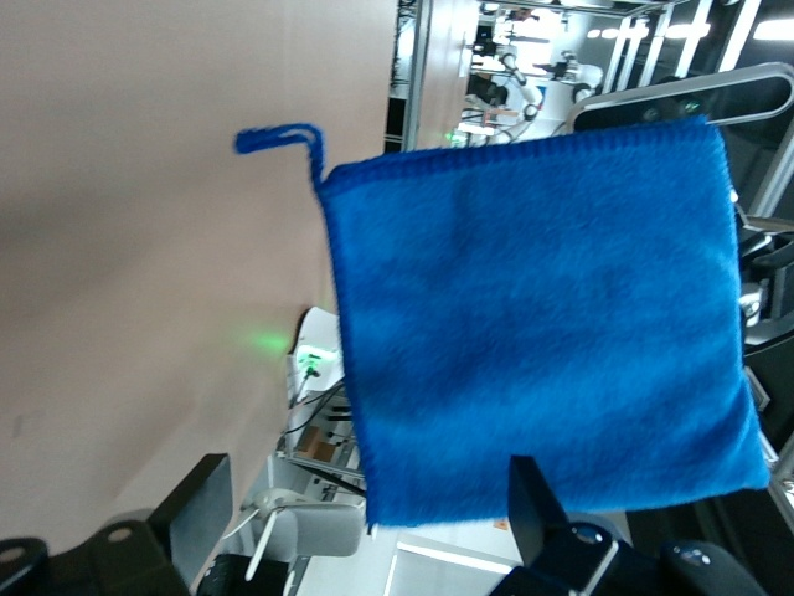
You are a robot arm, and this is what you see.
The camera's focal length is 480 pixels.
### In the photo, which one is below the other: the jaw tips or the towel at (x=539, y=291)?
the jaw tips

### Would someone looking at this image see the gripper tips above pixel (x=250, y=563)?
yes

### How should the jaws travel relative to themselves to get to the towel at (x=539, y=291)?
58 millimeters right, 66 millimeters up, 7 millimeters forward

